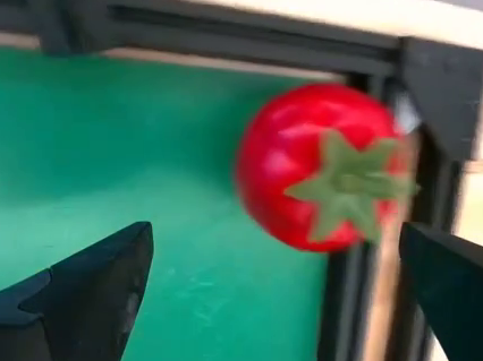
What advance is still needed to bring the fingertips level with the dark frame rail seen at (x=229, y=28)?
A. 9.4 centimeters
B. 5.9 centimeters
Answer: A
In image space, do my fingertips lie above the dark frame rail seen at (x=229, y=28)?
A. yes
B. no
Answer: B
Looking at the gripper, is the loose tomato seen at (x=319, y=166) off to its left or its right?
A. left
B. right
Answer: B
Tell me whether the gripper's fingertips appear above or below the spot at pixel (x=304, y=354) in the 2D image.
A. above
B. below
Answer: A
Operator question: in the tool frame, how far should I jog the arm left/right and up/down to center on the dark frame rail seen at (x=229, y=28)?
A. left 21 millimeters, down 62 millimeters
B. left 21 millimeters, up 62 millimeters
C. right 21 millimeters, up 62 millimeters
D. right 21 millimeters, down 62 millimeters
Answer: B
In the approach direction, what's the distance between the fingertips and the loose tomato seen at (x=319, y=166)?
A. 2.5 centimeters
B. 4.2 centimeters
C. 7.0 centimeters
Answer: B
